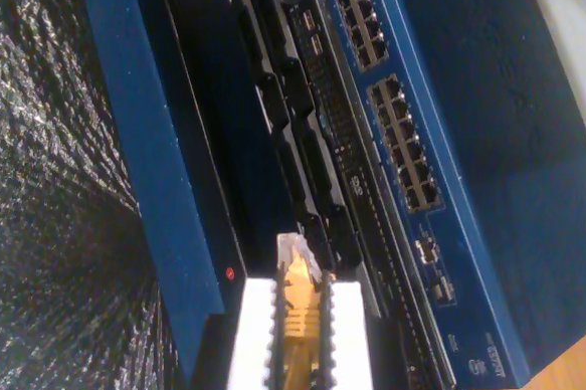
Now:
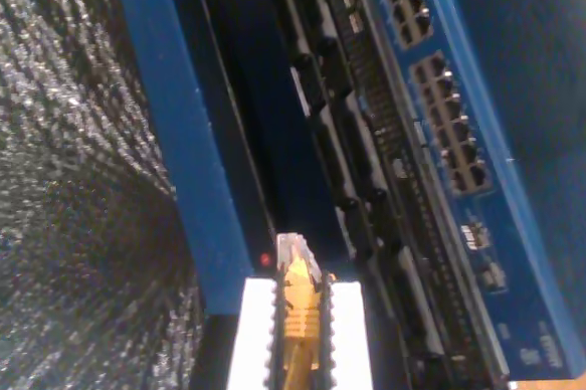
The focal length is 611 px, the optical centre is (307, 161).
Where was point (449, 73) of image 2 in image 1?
[403, 95]
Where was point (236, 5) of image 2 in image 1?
[205, 24]
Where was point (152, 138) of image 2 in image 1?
[117, 154]
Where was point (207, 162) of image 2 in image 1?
[174, 178]
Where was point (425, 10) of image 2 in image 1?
[381, 35]
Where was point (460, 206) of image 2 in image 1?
[413, 222]
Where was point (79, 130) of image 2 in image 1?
[45, 147]
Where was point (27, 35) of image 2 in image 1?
out of view
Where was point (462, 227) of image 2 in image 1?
[416, 242]
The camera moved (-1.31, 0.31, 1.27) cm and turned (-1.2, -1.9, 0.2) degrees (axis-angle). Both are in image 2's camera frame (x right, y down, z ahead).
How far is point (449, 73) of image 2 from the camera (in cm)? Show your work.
In image 1: (403, 95)
Lens distortion: small
With the camera's turn undone = (403, 95) rotated by (1.2, 1.9, -0.2) degrees = (424, 81)
Parallax in x = 424 - 449 = -25 px
Pixels from centre = 424 - 307 = 117 px
Depth = (focal length × move right - pixels from centre × move ahead) / parallax = (611 × (-1.31) - 117 × 1.27) / (-25) = (-800.41 - 148.59) / (-25) = -949 / (-25) = 38.0 cm
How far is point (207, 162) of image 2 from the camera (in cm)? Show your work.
In image 1: (174, 178)
Lens distortion: small
With the camera's turn undone = (174, 178) rotated by (1.2, 1.9, -0.2) degrees = (195, 166)
Parallax in x = 195 - 207 = -12 px
Pixels from centre = 195 - 307 = -112 px
Depth = (focal length × move right - pixels from centre × move ahead) / parallax = (611 × (-1.31) - (-112) × 1.27) / (-12) = (-800.41 - (-142.24)) / (-12) = -658.17 / (-12) = 54.8 cm
